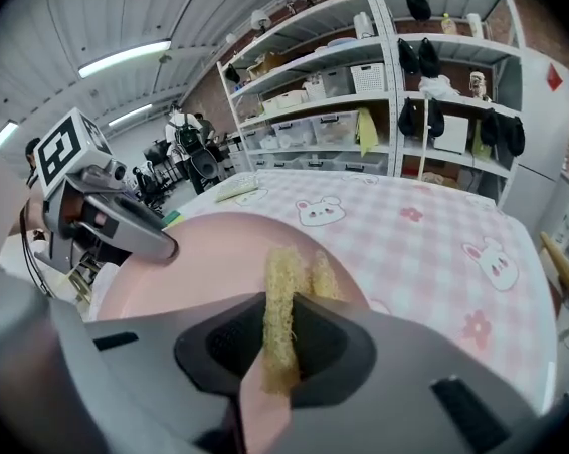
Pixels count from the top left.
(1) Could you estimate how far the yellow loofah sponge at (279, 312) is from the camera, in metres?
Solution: around 0.094 m
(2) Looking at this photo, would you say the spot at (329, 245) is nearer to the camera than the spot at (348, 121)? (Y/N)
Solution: Y
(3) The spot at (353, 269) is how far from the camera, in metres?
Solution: around 0.152 m
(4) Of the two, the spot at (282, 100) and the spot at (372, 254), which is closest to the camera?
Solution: the spot at (372, 254)
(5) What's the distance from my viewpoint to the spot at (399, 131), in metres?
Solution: around 0.848 m
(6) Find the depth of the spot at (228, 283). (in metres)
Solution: around 0.147 m
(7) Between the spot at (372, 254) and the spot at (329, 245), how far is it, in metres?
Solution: around 0.053 m
